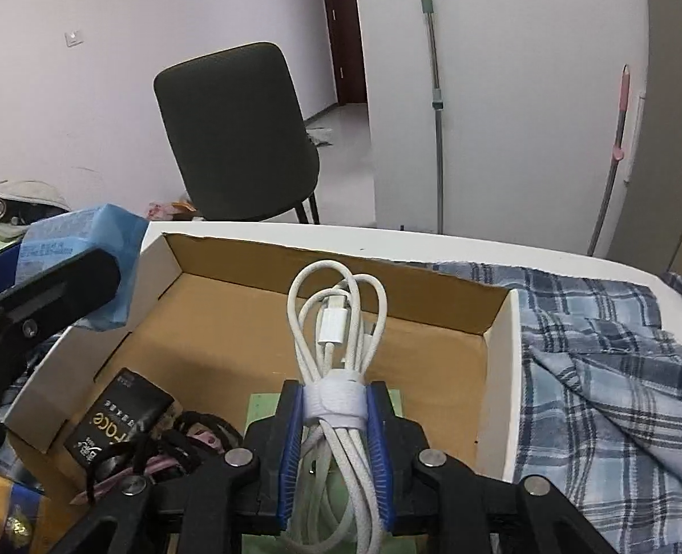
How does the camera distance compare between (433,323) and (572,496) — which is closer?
(572,496)

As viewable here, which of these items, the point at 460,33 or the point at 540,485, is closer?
the point at 540,485

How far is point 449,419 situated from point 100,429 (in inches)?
7.11

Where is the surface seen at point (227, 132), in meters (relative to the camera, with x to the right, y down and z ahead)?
(-0.301, -0.395, 0.854)

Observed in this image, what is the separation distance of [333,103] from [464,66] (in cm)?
309.9

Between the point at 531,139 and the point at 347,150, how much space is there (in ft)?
5.990

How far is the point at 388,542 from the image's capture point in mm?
95

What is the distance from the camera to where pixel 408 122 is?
3.699 feet

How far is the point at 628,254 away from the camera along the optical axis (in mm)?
867

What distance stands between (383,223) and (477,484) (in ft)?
4.630

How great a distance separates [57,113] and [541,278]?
6.001 ft

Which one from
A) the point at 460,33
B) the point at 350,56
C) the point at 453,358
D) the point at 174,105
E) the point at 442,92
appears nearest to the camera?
the point at 453,358

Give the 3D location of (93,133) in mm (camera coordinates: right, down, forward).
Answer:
(-1200, -732, 1304)

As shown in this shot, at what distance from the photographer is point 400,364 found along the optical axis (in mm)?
184

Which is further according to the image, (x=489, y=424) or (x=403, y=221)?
(x=403, y=221)

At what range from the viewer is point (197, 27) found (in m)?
1.696

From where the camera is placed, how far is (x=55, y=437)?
15.1 centimetres

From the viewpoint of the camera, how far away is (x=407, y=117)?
1.118 m

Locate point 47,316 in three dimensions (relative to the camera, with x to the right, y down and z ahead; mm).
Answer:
(-84, 10, 74)

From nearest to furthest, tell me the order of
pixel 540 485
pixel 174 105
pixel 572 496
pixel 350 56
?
pixel 540 485, pixel 572 496, pixel 174 105, pixel 350 56

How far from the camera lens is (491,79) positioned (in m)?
0.912

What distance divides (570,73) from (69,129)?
78.85 inches

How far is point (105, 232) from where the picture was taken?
0.330ft
